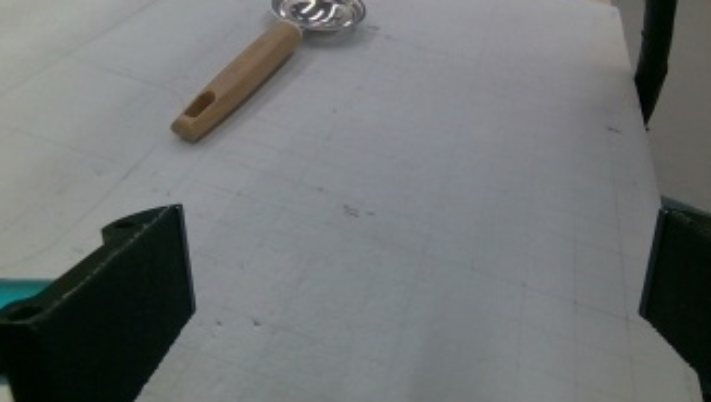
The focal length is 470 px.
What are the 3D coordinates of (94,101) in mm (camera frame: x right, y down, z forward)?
(-152, -58, 276)

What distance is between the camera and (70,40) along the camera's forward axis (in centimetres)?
31.7

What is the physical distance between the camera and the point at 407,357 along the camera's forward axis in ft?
0.607

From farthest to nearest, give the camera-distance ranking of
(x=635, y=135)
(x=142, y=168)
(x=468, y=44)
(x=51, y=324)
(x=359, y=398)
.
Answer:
(x=468, y=44)
(x=635, y=135)
(x=142, y=168)
(x=359, y=398)
(x=51, y=324)

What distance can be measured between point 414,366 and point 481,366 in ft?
0.089

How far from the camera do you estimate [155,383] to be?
0.168 m

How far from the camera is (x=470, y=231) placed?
0.236 m

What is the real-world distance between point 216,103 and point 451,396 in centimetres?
19.2

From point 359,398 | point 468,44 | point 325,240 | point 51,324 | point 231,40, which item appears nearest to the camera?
point 51,324

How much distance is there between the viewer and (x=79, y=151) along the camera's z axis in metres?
0.247

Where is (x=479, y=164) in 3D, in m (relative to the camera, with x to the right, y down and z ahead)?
(0.073, -0.022, 0.273)

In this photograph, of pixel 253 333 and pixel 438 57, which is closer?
pixel 253 333

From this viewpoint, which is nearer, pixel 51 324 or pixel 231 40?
pixel 51 324

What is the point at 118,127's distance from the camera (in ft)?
0.862

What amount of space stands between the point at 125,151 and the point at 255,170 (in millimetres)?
69

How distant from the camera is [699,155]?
1.327m

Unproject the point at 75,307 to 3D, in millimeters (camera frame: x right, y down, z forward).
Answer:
(-39, 15, 66)

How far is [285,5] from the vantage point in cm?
36.3

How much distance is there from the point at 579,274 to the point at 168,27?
0.314m

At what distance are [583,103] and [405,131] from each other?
5.67 inches

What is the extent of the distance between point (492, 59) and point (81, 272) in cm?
34.8

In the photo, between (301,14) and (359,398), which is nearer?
(359,398)

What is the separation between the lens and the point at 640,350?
0.645 ft
